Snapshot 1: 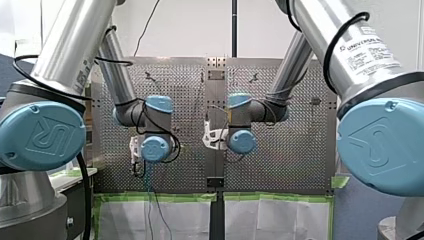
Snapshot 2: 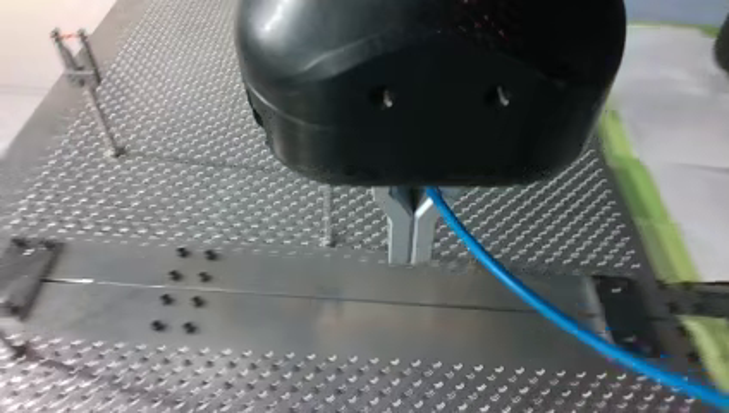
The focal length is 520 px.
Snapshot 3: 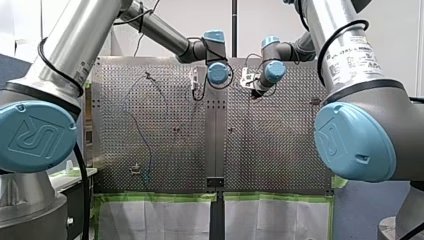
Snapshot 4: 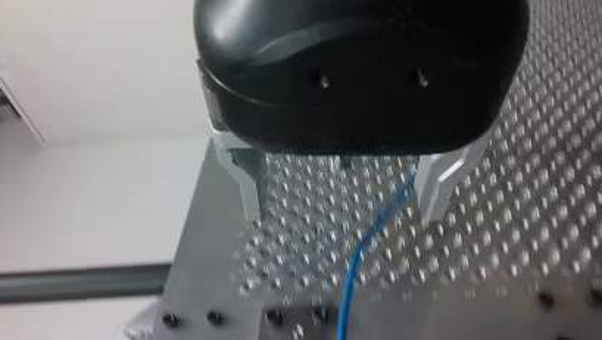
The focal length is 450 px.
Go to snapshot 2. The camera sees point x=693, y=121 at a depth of 0.820 meters.
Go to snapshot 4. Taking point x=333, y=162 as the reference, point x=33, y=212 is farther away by 1.065 meters.
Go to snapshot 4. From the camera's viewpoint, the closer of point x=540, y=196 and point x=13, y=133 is point x=540, y=196.
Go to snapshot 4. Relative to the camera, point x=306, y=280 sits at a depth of 0.315 meters.
